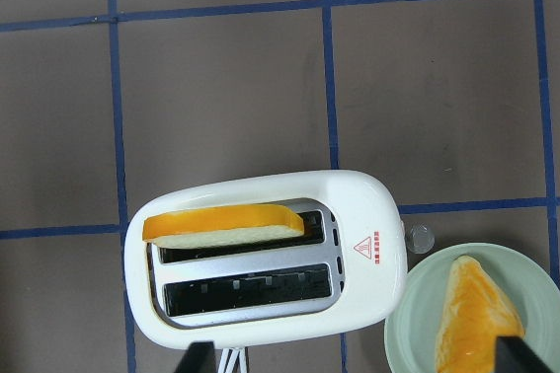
Along the tool axis, the white rounded plastic two-slot toaster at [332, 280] sits beyond the tool tip by 193 mm.
